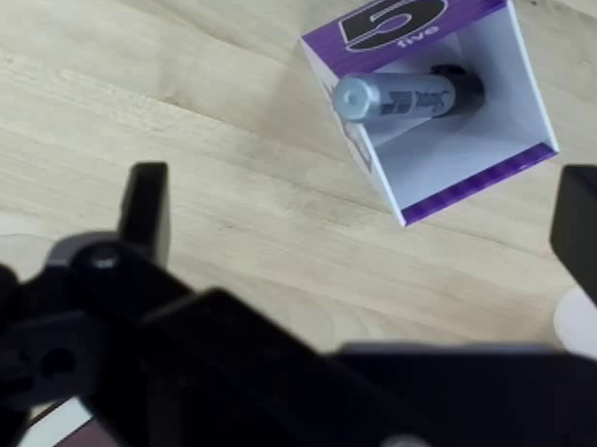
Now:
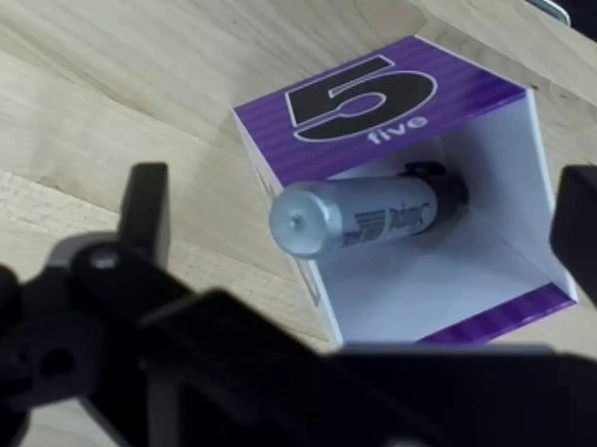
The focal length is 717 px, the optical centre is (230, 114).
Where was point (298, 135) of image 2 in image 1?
[349, 48]
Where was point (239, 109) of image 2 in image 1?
[306, 36]
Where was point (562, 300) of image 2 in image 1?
[548, 152]
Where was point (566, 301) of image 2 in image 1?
[550, 152]
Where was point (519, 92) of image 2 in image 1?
[501, 3]
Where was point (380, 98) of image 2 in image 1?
[407, 17]
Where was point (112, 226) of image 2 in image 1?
[218, 131]
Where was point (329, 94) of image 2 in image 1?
[371, 18]
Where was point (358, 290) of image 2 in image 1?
[401, 161]
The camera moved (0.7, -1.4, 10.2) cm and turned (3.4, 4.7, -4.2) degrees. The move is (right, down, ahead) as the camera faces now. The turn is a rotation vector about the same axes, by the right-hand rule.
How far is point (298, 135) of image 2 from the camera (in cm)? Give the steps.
Match in image 1: (349, 48)
Lens distortion: small
With the camera's turn undone = (349, 48) rotated by (-3.4, -4.7, 4.2) degrees = (292, 98)
Parallax in y = 98 − 135 = -37 px
Pixels from centre = 98 − 114 = -16 px
Depth = (focal length × move down − pixels from centre × move ahead) / parallax = (717 × (-1.4) − (-16) × 10.2) / (-37) = (-1003.8 − (-163.2)) / (-37) = -840.6 / (-37) = 22.7 cm
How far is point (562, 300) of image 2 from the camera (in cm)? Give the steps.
Match in image 1: (548, 152)
Lens distortion: small
With the camera's turn undone = (548, 152) rotated by (-3.4, -4.7, 4.2) degrees = (477, 213)
Parallax in y = 213 − 300 = -87 px
Pixels from centre = 213 − 114 = 99 px
Depth = (focal length × move down − pixels from centre × move ahead) / parallax = (717 × (-1.4) − 99 × 10.2) / (-87) = (-1003.8 − 1009.8) / (-87) = -2013.6 / (-87) = 23.1 cm
